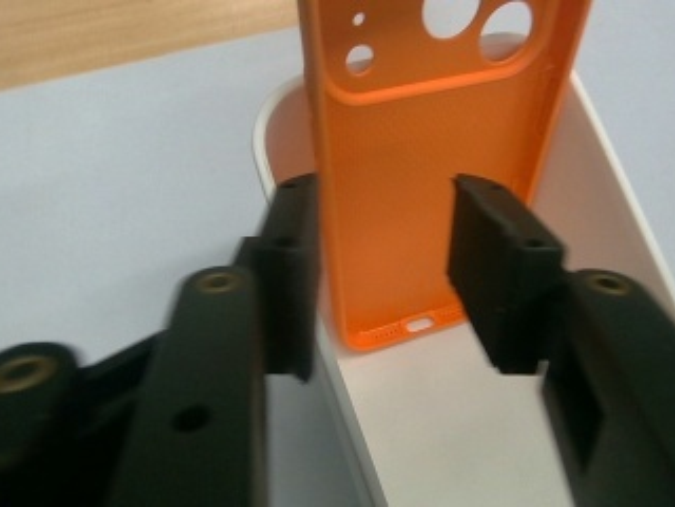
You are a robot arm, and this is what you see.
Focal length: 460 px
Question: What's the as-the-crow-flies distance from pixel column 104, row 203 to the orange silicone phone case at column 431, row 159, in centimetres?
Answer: The distance is about 14.3 centimetres.

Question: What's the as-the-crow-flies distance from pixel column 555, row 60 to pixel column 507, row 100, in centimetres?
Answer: The distance is about 1.7 centimetres.

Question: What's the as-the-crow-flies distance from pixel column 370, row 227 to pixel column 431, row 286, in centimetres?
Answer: The distance is about 4.8 centimetres.

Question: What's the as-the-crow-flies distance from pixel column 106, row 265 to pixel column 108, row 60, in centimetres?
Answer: The distance is about 11.3 centimetres.

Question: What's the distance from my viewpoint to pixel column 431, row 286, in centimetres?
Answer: Around 18.6 centimetres.

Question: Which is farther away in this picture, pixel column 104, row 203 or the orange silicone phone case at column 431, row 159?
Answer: Pixel column 104, row 203, by depth.

